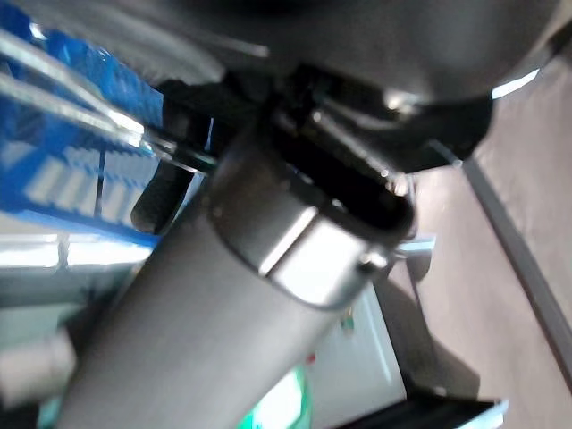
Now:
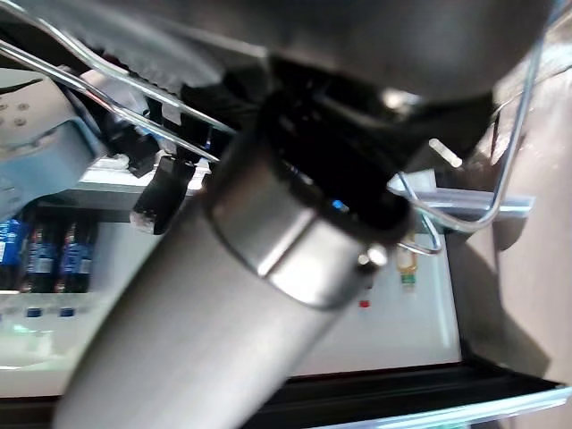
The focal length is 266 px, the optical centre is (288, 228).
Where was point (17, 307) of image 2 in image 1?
out of view
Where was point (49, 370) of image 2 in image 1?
out of view
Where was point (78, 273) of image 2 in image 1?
out of view
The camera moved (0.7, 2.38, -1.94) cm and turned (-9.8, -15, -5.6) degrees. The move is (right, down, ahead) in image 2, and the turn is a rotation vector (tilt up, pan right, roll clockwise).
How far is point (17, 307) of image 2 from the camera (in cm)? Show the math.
Match in image 1: out of view, so can't triangulate
Estimated depth ≈ 60.7 cm
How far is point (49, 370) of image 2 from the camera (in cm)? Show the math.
Match in image 1: out of view, so can't triangulate
Estimated depth ≈ 59.8 cm
